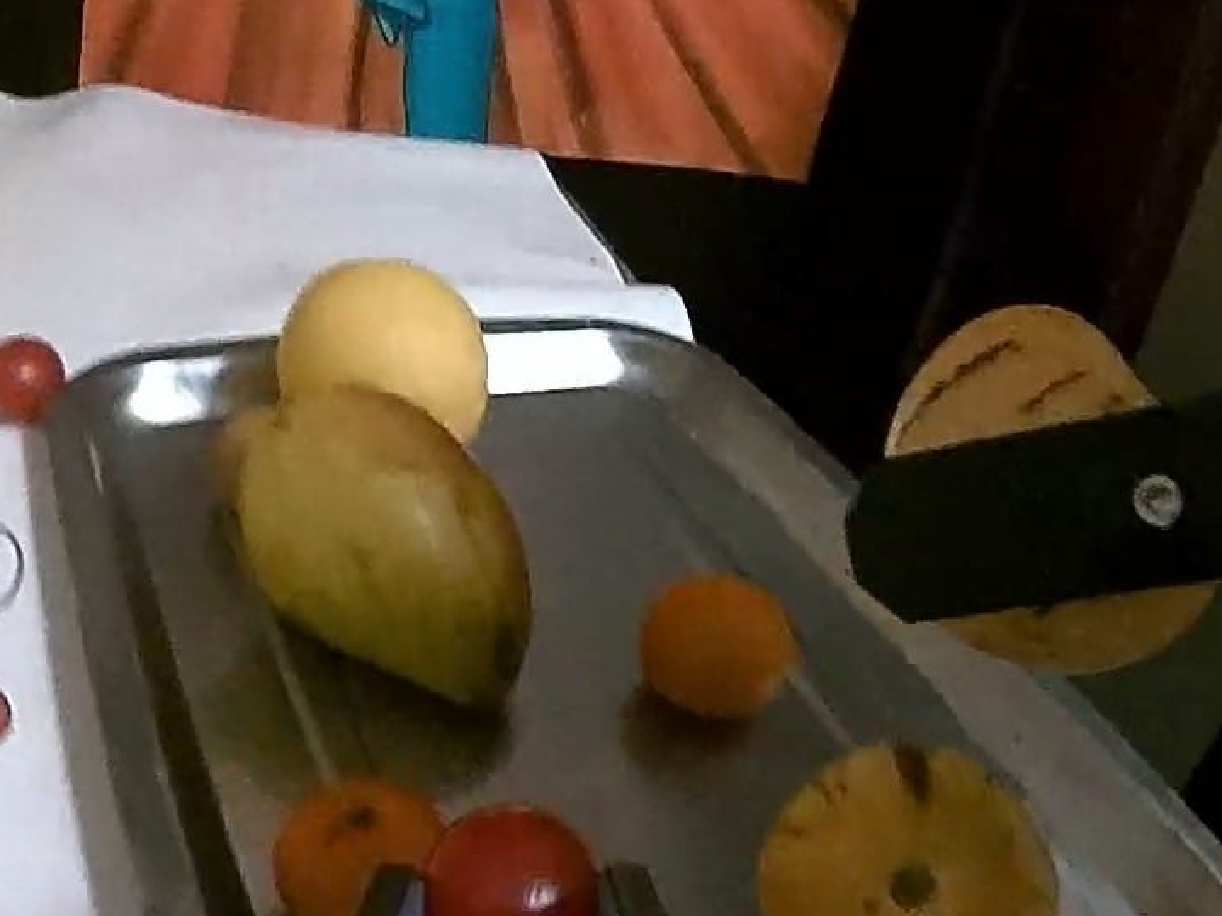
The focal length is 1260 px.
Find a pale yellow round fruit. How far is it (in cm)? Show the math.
Pixel: (386, 333)
Edges: (287, 317), (486, 366)
Size in the image = √((486 - 287)² + (366 - 317)²) = 205 px
Actual size ≈ 5.1 cm
Distance from the camera = focal length × actual size / size in the image = 1260 × 5.1 / 205 = 31.3 cm
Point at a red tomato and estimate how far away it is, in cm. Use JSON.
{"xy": [514, 894], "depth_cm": 15.4}
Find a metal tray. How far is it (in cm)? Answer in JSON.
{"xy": [1142, 826], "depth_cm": 23.8}
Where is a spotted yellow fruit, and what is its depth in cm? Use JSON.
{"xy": [905, 886], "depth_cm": 18.5}
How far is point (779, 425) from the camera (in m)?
0.358
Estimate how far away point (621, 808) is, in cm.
24.6
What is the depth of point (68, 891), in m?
0.206
